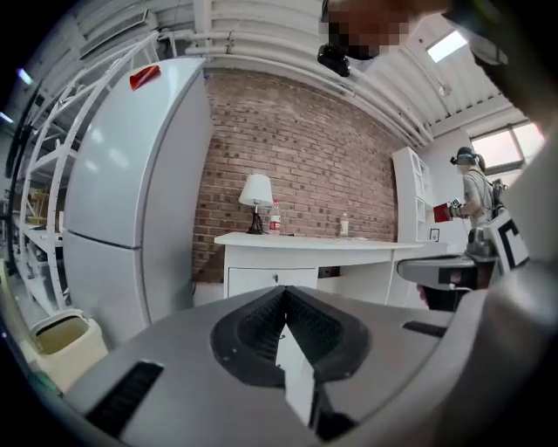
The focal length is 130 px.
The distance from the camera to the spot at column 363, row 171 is 124 cm.
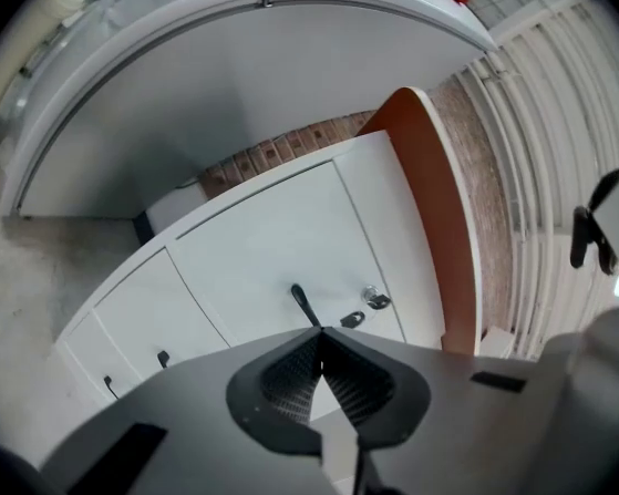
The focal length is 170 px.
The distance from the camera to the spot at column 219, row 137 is 42 cm.
